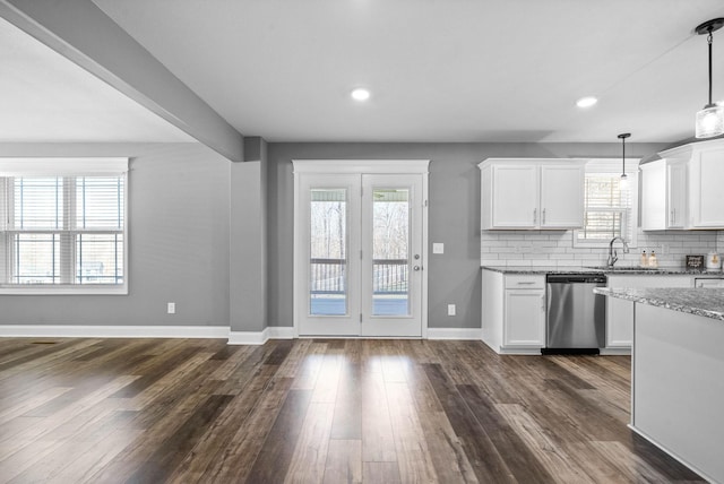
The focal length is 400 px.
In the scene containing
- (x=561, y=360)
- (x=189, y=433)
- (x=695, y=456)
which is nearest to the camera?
(x=695, y=456)

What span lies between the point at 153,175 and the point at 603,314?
18.0ft

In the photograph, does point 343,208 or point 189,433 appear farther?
point 343,208

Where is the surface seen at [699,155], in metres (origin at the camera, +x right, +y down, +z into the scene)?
(3.61, -0.93, 4.29)

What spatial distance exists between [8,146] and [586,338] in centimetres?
726

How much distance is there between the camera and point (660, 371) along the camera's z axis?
2301 mm

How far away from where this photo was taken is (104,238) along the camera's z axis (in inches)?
200

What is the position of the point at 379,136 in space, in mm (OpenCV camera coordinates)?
(204, -1231, 4660)

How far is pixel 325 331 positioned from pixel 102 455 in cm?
288

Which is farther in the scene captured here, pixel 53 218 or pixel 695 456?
pixel 53 218

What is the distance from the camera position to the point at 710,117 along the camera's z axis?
2.18 m

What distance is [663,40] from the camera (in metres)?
2.46

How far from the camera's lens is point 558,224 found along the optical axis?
454 centimetres

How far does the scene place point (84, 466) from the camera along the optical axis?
2.12 meters

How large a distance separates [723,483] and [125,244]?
18.8 ft

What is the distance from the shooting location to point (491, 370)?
374 centimetres

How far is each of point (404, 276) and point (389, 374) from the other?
5.10 ft

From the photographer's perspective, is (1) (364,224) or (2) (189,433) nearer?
(2) (189,433)

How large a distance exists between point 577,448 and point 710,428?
647 mm

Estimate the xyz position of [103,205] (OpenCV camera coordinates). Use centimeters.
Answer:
(-328, -47, 509)

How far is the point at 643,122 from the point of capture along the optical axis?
13.5 ft

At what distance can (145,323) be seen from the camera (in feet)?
16.5

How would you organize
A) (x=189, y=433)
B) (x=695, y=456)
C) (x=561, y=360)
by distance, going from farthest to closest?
(x=561, y=360) → (x=189, y=433) → (x=695, y=456)
